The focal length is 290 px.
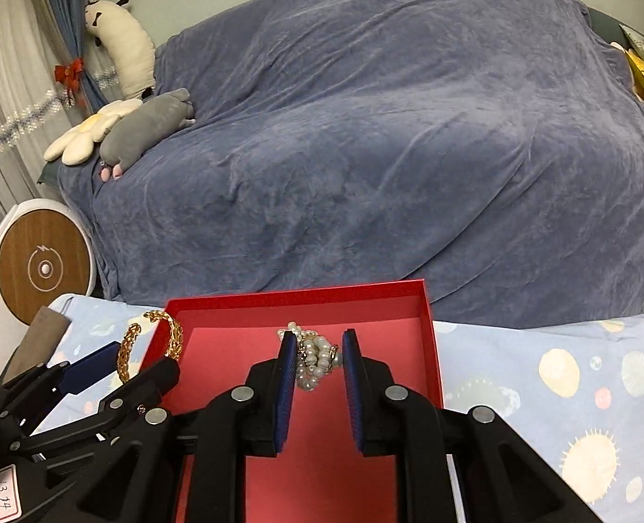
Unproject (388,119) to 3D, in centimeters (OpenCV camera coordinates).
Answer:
(14.7, -31.5, 57.3)

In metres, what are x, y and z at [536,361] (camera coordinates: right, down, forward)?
(0.177, 0.082, 0.178)

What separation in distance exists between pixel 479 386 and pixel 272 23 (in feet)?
3.996

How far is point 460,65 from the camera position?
2.159 ft

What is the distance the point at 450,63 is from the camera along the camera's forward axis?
2.180ft

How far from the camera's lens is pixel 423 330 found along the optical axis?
216 millimetres

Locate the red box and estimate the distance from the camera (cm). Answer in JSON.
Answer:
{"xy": [431, 358], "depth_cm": 18.9}

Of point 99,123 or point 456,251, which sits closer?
point 456,251

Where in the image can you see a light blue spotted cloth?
[576,381]

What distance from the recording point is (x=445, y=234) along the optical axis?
58.0 centimetres

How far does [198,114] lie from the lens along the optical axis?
102.9cm

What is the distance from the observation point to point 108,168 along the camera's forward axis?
2.776ft

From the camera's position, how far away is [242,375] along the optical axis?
234mm

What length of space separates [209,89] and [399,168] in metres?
0.960

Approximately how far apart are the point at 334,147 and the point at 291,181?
4.82 inches

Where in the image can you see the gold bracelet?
(173, 335)

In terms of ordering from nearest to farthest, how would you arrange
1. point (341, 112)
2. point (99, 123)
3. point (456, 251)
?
point (456, 251)
point (341, 112)
point (99, 123)

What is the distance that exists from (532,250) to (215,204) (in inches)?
30.89

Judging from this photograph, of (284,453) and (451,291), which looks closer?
(284,453)

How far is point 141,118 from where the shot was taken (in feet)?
2.701
